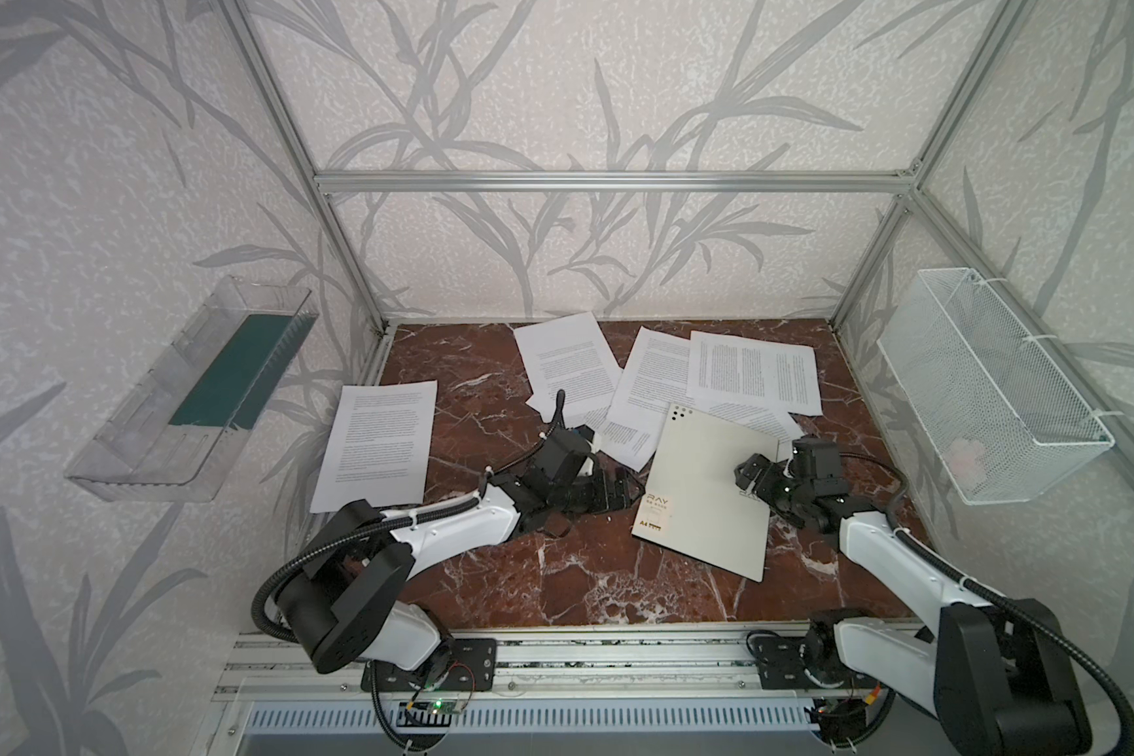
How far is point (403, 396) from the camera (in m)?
1.096
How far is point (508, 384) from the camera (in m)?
1.117
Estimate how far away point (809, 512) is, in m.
0.668
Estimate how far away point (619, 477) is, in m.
0.771
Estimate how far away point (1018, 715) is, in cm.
40.9
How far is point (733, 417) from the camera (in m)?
1.062
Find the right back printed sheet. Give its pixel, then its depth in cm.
(782, 376), 113.8 cm
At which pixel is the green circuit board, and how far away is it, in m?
(439, 707), 0.720 m
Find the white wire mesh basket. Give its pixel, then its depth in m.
(989, 422), 0.800 m
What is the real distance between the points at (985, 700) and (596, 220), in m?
0.942
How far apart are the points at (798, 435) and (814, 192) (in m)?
0.518
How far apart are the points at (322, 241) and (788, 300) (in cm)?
111.2
